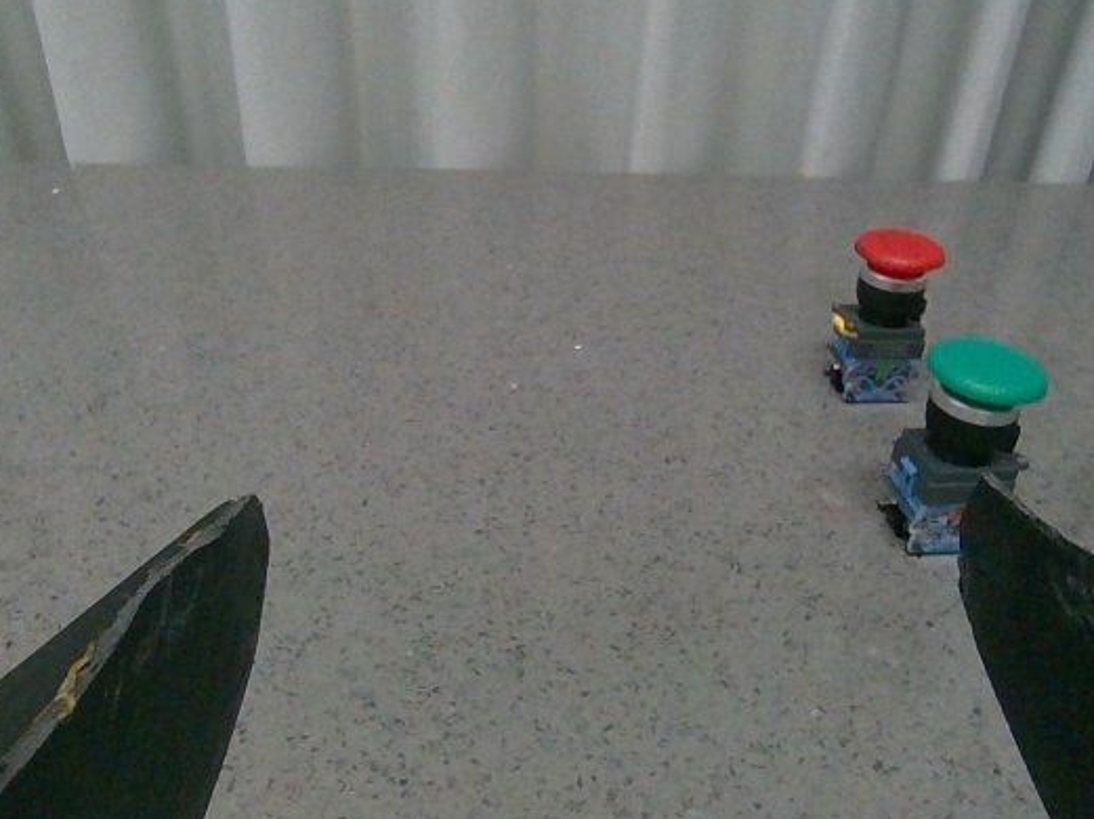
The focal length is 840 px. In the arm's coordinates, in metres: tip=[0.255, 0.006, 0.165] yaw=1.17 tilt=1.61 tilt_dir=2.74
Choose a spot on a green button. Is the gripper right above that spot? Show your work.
Green button: at (981, 370)
Where the gripper would land: below the image
Error right in the image ≈ 0.147 m
Error up in the image ≈ 0.164 m
Image right, in the arm's axes = (cos(yaw), sin(yaw)) = (cos(1.17), sin(1.17)) = (0.390, 0.921)
Image up, in the arm's axes = (-sin(yaw), cos(yaw)) = (-0.921, 0.390)
Move = error right × image right + error up × image up = 0.147 × (0.390, 0.921) + 0.164 × (-0.921, 0.390) = (-0.094, 0.199) m
New position = tip + move = (0.255, 0.006) + (-0.094, 0.199) = (0.161, 0.205) m
Length of the move = √((-0.094)² + 0.199²) = 0.220 m
Lined up (within 0.02 m)? 0.220 ≥ 0.02, so no
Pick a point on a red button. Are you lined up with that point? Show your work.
Red button: at (893, 253)
Where the gripper would land: below the image
Error right in the image ≈ 0.154 m
Error up in the image ≈ 0.261 m
Image right, in the arm's axes = (cos(yaw), sin(yaw)) = (cos(1.17), sin(1.17)) = (0.390, 0.921)
Image up, in the arm's axes = (-sin(yaw), cos(yaw)) = (-0.921, 0.390)
Move = error right × image right + error up × image up = 0.154 × (0.390, 0.921) + 0.261 × (-0.921, 0.390) = (-0.180, 0.244) m
New position = tip + move = (0.255, 0.006) + (-0.180, 0.244) = (0.075, 0.250) m
Length of the move = √((-0.180)² + 0.244²) = 0.303 m
Lined up (within 0.02 m)? 0.303 ≥ 0.02, so no
